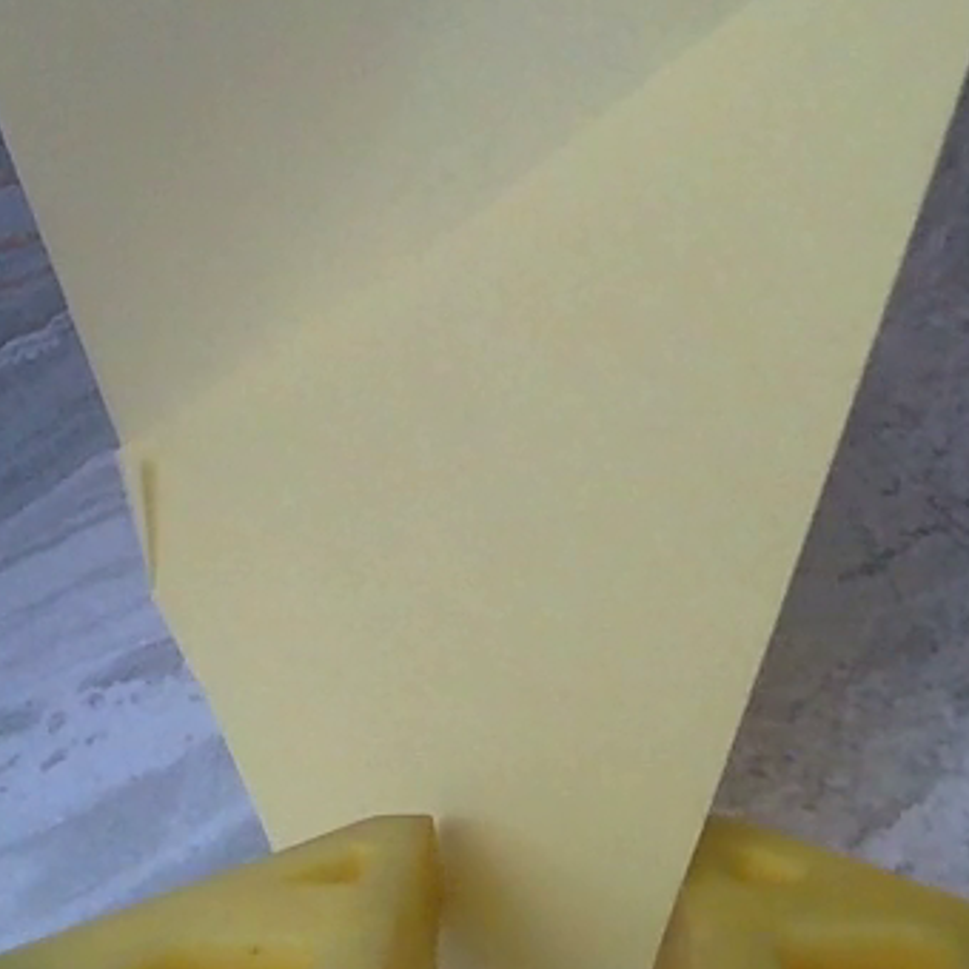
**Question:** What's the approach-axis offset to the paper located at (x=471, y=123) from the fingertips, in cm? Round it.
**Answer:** 4

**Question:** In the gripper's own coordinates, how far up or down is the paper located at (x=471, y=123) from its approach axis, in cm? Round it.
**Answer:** up: 5

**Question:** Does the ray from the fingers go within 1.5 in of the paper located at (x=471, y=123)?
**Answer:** no

